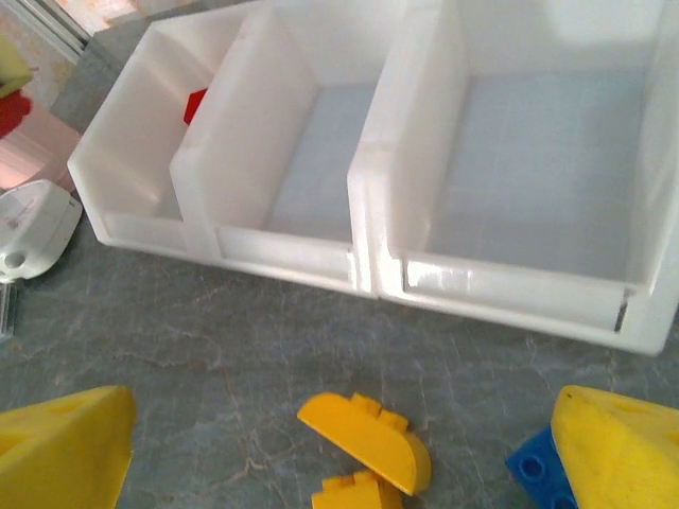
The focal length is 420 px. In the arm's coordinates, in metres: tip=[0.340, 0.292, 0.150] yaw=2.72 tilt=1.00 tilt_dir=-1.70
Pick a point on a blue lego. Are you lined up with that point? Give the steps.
Blue lego: pixel (541, 467)
Where the gripper would land if it went straight down: (455, 440)
Error right in the picture ≈ 0.036 m
Error up in the picture ≈ -0.012 m
Picture right, in the arm's axes = (cos(yaw), sin(yaw)) = (cos(2.72), sin(2.72)) = (-0.912, 0.409)
Picture up, in the arm's axes = (-sin(yaw), cos(yaw)) = (-0.409, -0.912)
Move = error right · picture right + error up · picture up = 0.036 · (-0.912, 0.409) + (-0.012) · (-0.409, -0.912) = (-0.028, 0.026) m
Target = tip + move = (0.340, 0.292) + (-0.028, 0.026) = (0.312, 0.318) m
Distance to move = √((-0.028)² + 0.026²) = 0.038 m
Lined up (within 0.02 m)? 0.038 ≥ 0.02, so no
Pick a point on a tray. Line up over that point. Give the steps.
Tray: pixel (361, 270)
Where the gripper would land if it went straight down: (455, 440)
Error right in the picture ≈ -0.030 m
Error up in the picture ≈ 0.076 m
Picture right, in the arm's axes = (cos(yaw), sin(yaw)) = (cos(2.72), sin(2.72)) = (-0.912, 0.409)
Picture up, in the arm's axes = (-sin(yaw), cos(yaw)) = (-0.409, -0.912)
Move = error right · picture right + error up · picture up = -0.030 · (-0.912, 0.409) + 0.076 · (-0.409, -0.912) = (-0.004, -0.082) m
Target = tip + move = (0.340, 0.292) + (-0.004, -0.082) = (0.336, 0.210) m
Distance to move = √((-0.004)² + (-0.082)²) = 0.082 m
Lined up before moving (within 0.02 m)? 0.082 ≥ 0.02, so no
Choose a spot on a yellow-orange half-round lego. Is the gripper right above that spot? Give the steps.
Yellow-orange half-round lego: pixel (366, 439)
Where the gripper would land if it went straight down: (455, 440)
Error right in the picture ≈ -0.034 m
Error up in the picture ≈ -0.001 m
Picture right, in the arm's axes = (cos(yaw), sin(yaw)) = (cos(2.72), sin(2.72)) = (-0.912, 0.409)
Picture up, in the arm's axes = (-sin(yaw), cos(yaw)) = (-0.409, -0.912)
Move = error right · picture right + error up · picture up = -0.034 · (-0.912, 0.409) + (-0.001) · (-0.409, -0.912) = (0.031, -0.013) m
Target = tip + move = (0.340, 0.292) + (0.031, -0.013) = (0.371, 0.279) m
Distance to move = √(0.031² + (-0.013)²) = 0.034 m
Lined up (within 0.02 m)? 0.034 ≥ 0.02, so no
